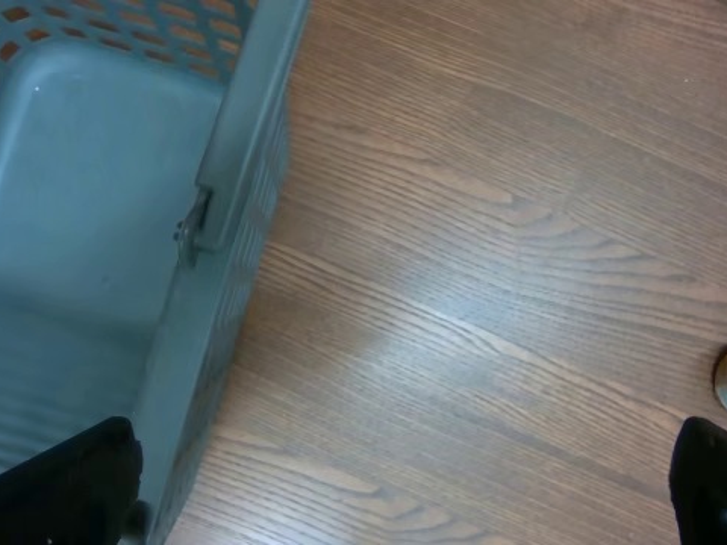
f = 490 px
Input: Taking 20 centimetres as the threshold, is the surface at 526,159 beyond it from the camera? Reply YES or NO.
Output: YES
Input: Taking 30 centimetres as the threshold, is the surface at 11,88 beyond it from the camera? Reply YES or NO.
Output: YES
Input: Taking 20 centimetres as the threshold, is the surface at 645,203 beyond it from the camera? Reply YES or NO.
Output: YES
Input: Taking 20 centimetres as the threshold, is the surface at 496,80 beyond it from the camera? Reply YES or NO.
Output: YES
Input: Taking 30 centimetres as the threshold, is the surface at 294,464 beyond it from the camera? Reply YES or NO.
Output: YES
